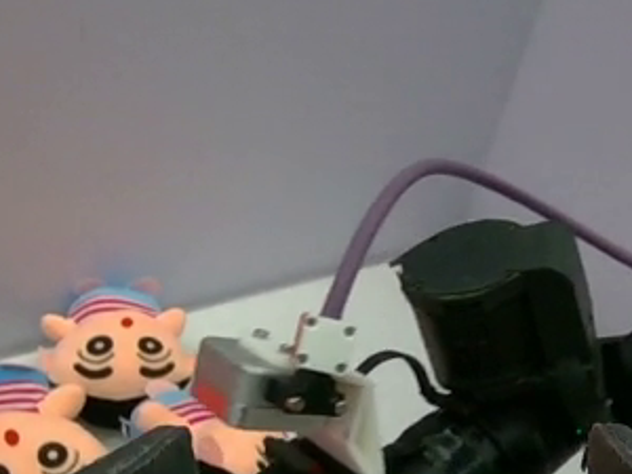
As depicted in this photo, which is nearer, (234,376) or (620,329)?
(234,376)

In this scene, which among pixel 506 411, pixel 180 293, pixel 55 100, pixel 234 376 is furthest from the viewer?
pixel 180 293

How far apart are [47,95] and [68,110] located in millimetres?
23

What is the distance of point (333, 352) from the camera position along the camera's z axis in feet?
0.933

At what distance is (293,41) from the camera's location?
82.5 centimetres

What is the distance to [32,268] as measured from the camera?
0.810 m

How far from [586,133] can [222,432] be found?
0.570 m

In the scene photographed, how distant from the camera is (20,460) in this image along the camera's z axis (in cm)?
64.2

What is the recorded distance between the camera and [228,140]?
2.784ft

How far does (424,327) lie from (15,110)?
0.499 metres

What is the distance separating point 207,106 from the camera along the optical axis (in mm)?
811

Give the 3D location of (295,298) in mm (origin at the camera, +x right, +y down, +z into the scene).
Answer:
(-23, 75, 1006)

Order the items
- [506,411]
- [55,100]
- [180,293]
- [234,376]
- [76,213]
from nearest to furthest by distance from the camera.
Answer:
[234,376], [506,411], [55,100], [76,213], [180,293]

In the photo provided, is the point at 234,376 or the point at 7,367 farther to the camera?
the point at 7,367

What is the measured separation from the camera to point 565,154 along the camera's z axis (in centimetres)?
99.4

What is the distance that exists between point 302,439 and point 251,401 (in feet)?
0.168

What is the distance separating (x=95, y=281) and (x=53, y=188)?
12.3 centimetres

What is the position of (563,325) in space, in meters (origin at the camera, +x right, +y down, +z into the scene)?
(0.095, 0.034, 0.307)

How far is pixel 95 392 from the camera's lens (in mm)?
743

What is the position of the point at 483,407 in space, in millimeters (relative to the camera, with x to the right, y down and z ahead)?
(69, 70, 330)

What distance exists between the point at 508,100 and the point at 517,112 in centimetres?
2.0

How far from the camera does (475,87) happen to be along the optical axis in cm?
100.9

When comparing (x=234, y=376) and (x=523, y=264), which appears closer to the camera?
(x=234, y=376)
